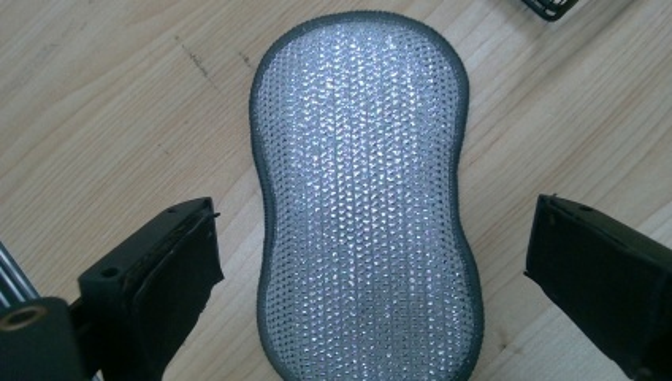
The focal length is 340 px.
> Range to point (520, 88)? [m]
Approximately 0.154 m
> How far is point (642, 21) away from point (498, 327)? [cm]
Approximately 14.7 cm
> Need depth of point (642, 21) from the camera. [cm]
Approximately 14.8 cm
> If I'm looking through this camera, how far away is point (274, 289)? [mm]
Approximately 151 mm
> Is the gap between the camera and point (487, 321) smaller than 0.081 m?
No
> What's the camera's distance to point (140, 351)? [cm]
Approximately 6.0 cm
